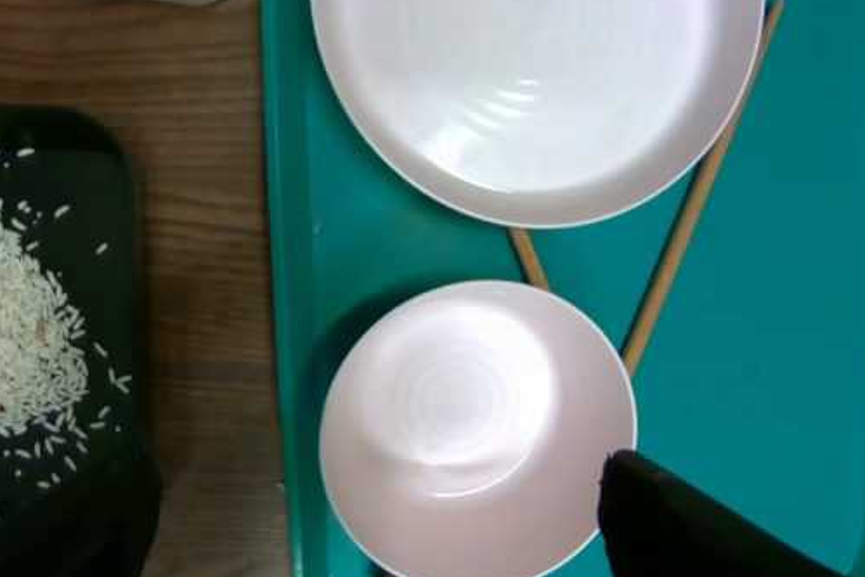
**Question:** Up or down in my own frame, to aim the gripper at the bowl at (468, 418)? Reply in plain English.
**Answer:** Shift down.

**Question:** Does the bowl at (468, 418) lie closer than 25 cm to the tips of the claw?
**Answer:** Yes.

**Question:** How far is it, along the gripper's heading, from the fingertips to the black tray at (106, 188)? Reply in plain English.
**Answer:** That'd be 14.9 cm.

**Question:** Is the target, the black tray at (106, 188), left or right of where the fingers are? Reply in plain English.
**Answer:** Easy: left.

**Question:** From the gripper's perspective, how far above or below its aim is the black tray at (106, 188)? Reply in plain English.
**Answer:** Approximately 0.3 cm up.

